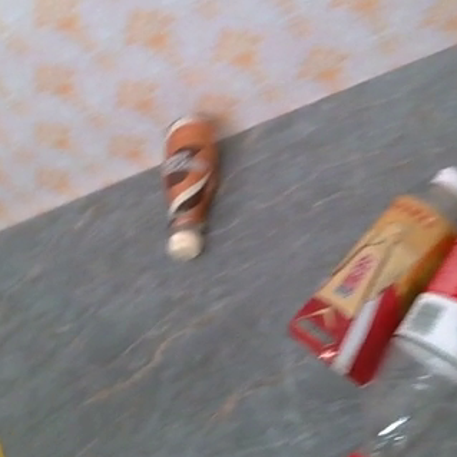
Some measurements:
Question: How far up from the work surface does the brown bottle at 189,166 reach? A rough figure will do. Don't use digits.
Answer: sixty-one millimetres

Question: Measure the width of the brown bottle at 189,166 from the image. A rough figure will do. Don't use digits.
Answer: fifty-four millimetres

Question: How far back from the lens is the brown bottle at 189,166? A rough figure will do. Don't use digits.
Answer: six hundred sixteen millimetres

